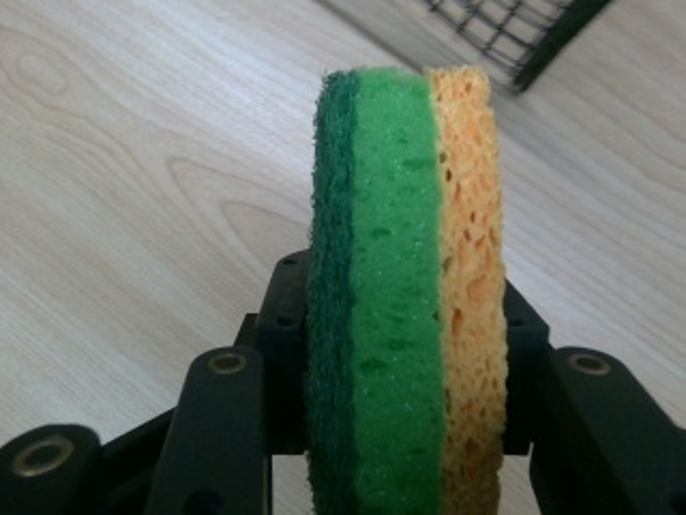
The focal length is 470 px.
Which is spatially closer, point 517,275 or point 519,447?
point 519,447

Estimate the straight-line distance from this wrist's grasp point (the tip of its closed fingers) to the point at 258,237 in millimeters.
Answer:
86

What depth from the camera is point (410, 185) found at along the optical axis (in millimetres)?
64

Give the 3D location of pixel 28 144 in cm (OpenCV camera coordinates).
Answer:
(-13.0, -4.7, 19.1)

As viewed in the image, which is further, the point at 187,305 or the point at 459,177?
the point at 187,305

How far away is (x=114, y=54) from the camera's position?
19.1cm

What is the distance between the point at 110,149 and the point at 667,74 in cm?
22.4

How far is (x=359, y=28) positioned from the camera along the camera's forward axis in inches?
7.36

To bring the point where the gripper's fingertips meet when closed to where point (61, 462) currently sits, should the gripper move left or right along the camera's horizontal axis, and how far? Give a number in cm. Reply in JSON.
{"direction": "left", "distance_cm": 4.2}

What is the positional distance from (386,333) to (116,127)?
173 millimetres

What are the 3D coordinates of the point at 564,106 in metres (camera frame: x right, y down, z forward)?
(0.087, -0.059, 0.182)

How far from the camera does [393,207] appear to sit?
6.3cm

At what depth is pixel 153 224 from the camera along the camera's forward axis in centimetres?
18.8

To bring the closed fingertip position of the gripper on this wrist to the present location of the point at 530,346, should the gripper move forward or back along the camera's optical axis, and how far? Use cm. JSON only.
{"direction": "back", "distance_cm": 3.7}

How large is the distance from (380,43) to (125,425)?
0.18 metres

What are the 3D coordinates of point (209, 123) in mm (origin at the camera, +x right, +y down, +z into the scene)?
(-54, -54, 188)

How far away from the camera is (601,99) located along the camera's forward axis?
0.18 m

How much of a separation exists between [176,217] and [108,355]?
61 mm

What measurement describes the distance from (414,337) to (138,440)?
0.137 ft

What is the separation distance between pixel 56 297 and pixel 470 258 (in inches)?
7.19

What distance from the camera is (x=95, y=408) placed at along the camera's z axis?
18.5cm

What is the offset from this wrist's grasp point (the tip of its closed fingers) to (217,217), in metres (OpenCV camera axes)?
(-0.059, -0.022, 0.074)

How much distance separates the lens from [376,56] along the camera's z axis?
18.6 centimetres

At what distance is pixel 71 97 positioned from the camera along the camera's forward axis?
0.19 m

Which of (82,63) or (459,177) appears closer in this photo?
(459,177)
